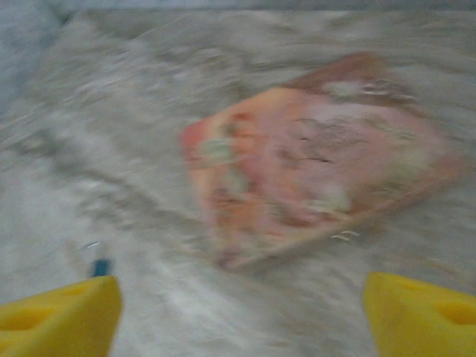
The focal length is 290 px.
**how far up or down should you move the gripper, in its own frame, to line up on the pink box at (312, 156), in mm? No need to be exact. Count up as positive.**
-33

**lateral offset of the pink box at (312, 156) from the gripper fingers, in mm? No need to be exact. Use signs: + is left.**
-74

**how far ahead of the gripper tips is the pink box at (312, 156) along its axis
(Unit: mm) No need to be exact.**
204

